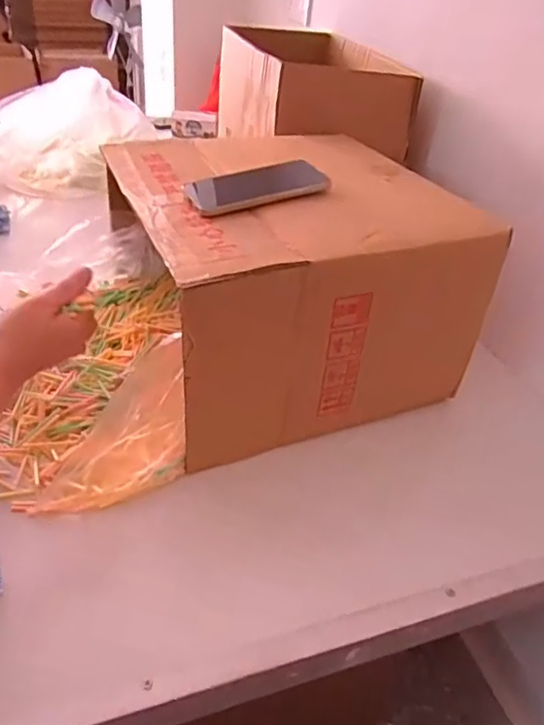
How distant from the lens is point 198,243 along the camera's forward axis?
21.91 inches

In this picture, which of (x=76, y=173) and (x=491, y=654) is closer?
(x=491, y=654)

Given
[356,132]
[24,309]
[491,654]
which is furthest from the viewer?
[491,654]

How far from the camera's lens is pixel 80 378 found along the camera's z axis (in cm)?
70.2

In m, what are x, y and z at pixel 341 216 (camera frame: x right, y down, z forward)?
(0.074, -0.157, 0.602)

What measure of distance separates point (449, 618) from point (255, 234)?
1.400ft

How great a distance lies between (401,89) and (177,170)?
0.406 meters

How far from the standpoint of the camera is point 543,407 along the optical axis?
33.00 inches

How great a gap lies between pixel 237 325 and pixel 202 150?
0.350 meters

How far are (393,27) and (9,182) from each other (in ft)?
2.988

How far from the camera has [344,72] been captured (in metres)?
0.855

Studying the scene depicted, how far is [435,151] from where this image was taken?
958mm

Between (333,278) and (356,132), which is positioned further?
(356,132)

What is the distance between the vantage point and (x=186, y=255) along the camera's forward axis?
52.5 centimetres

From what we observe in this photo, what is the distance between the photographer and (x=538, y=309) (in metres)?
0.837

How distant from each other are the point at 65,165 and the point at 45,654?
3.424 ft

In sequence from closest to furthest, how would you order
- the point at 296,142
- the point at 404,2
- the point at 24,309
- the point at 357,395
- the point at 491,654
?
the point at 24,309 → the point at 357,395 → the point at 296,142 → the point at 491,654 → the point at 404,2

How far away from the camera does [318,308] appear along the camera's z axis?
577mm

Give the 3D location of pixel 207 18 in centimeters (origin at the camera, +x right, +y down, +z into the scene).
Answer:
(-19.5, -104.7, 170.4)

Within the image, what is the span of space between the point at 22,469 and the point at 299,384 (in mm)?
320

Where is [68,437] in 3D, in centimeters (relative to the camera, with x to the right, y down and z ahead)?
(-23.9, 8.8, 65.9)

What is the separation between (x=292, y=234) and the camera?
0.579m

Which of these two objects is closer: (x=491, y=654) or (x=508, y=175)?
(x=508, y=175)
